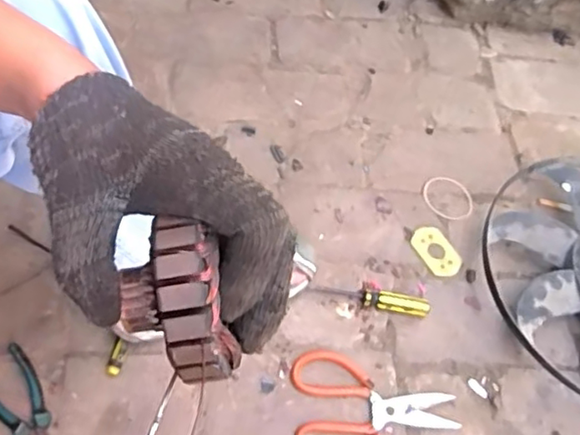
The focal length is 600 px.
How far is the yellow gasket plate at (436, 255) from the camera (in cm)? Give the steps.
Edge pixels: (417, 228), (455, 276)
Real size ≈ 8.4 cm
Size in the image = sqrt((455 - 417)^2 + (276 - 228)^2) = 61 px
Distance from the camera = focal length * real size / size in the image = 600 * 8.4 / 61 = 82.6 cm
